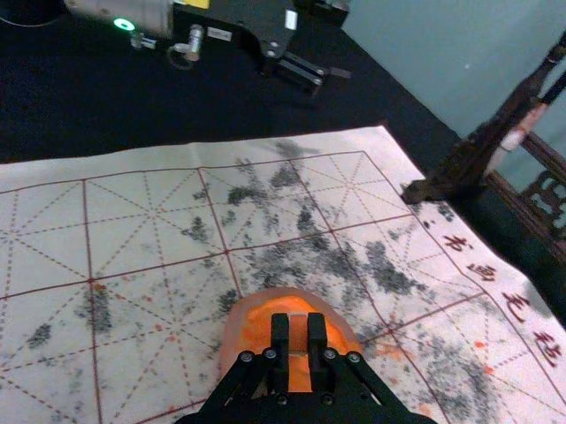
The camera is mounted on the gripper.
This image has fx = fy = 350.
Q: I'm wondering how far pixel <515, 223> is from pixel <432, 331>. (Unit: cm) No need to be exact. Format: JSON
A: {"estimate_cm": 19}
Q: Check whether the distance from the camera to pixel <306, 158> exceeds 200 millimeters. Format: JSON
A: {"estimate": true}
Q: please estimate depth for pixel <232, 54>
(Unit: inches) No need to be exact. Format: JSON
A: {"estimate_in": 20}
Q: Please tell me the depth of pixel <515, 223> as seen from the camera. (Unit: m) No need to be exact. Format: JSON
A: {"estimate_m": 0.37}
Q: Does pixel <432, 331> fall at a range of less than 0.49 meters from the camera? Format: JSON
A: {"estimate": true}
